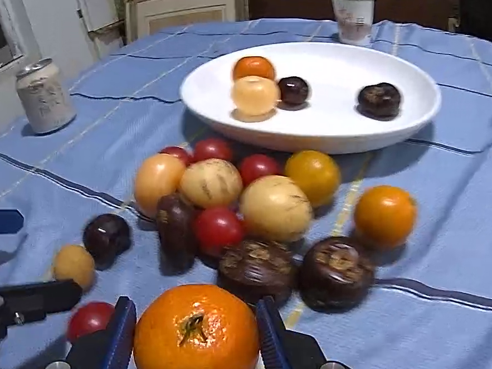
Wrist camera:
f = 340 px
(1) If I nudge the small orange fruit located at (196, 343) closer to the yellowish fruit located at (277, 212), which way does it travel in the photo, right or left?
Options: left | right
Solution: right
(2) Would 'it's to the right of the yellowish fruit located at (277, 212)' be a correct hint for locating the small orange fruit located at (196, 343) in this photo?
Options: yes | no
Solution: no
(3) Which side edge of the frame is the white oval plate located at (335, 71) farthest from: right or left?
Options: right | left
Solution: left
